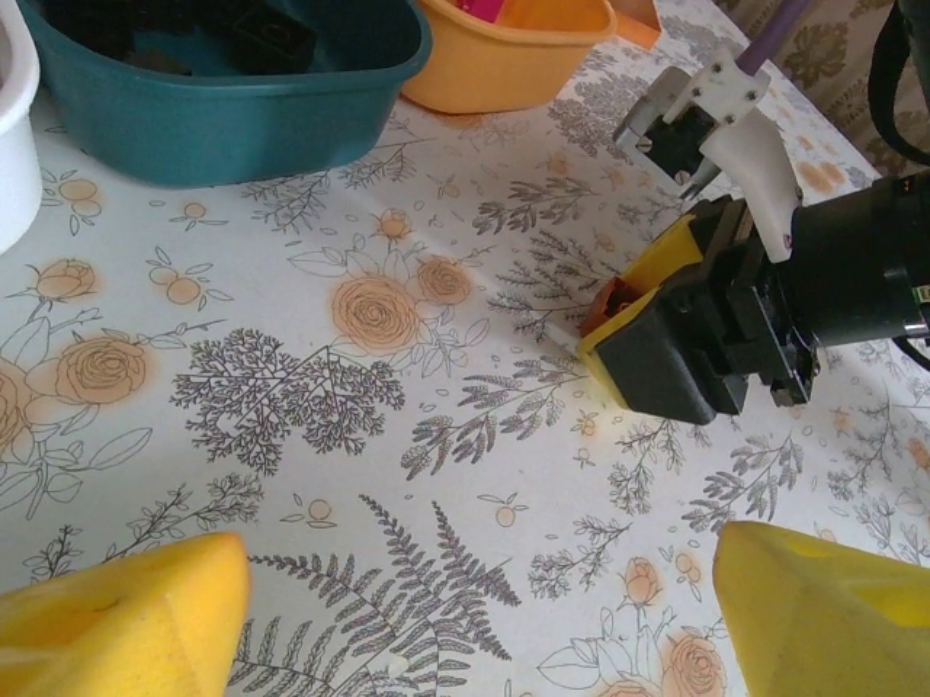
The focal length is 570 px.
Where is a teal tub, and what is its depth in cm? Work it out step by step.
Pixel: (227, 127)
Edge pixels: (53, 93), (397, 93)
Span in pixels = 397 - 53 = 344 px
Real span ~ 13.0 cm
Distance = focal length * real span / span in pixels = 570 * 13.0 / 344 = 21.5 cm
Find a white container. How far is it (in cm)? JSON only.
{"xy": [21, 177], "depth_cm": 18.2}
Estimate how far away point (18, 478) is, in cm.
17.1
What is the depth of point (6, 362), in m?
0.185
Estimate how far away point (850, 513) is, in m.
0.307
